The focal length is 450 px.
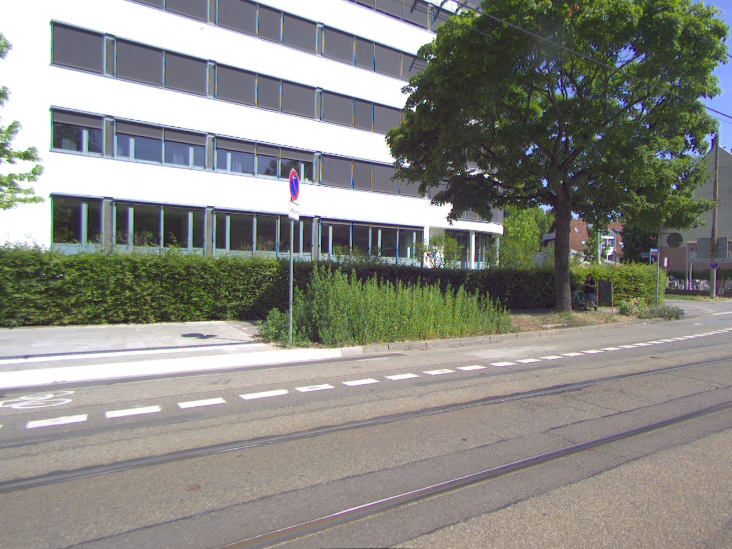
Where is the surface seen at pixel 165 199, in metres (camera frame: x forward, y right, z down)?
(19.08, -8.41, -3.02)

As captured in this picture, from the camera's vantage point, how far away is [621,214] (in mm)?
18704

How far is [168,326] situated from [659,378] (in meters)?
9.65

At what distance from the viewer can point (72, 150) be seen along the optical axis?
57.3 feet

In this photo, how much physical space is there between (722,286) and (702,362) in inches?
1462

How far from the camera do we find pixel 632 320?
49.4ft

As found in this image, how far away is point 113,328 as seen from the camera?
971 centimetres

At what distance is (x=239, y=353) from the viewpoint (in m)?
7.86

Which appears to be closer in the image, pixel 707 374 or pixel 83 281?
pixel 707 374

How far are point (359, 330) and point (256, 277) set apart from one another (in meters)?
4.79

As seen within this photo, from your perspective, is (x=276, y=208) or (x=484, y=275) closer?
(x=484, y=275)

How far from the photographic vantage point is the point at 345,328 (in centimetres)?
933

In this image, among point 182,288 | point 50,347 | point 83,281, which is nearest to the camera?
point 50,347

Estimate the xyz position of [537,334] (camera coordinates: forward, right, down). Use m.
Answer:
(11.15, 4.28, 1.44)

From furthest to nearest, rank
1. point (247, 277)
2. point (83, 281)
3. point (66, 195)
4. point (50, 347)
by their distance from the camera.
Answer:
point (66, 195) > point (247, 277) > point (83, 281) > point (50, 347)

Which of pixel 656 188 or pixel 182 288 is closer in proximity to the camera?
pixel 182 288

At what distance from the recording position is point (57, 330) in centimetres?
937

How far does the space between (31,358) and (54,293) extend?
4749 mm

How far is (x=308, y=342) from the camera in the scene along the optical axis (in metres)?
8.71

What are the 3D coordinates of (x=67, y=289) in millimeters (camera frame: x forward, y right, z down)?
(10852, -7115, 347)

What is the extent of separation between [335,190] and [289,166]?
1447cm

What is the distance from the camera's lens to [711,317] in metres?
16.0

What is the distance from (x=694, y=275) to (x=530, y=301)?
3844cm
